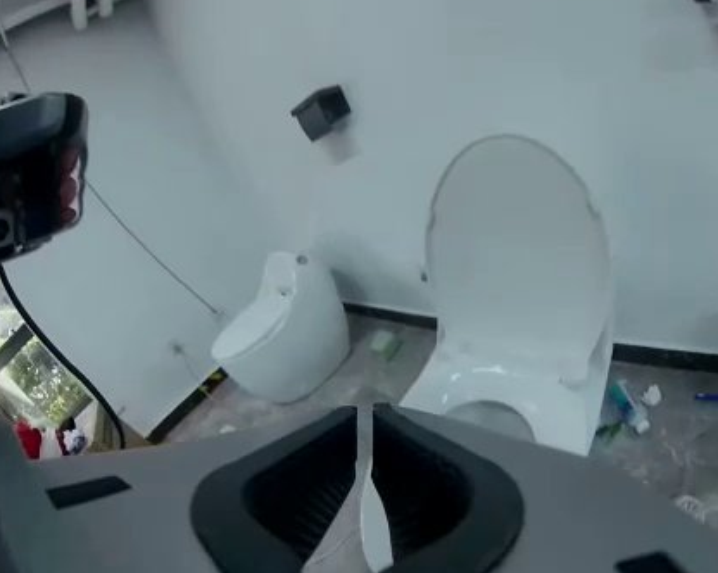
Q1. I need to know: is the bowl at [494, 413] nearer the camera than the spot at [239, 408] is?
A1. Yes

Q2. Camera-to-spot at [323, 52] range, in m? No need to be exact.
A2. 0.65

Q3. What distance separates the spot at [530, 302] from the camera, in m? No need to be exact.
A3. 0.42

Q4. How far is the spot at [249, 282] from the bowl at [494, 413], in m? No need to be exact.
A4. 1.57

